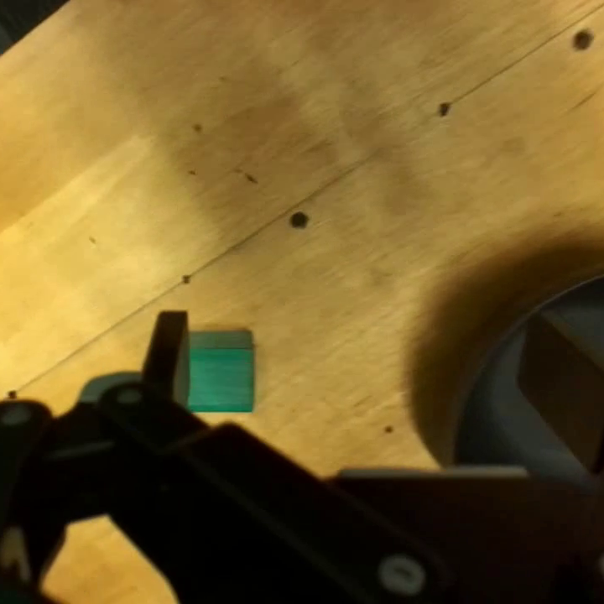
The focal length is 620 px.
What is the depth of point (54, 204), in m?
0.342
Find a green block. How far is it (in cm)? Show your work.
Location: (221, 349)
Edge pixels: (221, 331), (221, 411)
Size in pixels = 411 - 331 = 80 px
Real size ~ 4.7 cm
Distance from the camera = focal length * real size / size in pixels = 620 * 4.7 / 80 = 36.4 cm
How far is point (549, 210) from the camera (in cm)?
33.3
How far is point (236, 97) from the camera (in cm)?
32.3
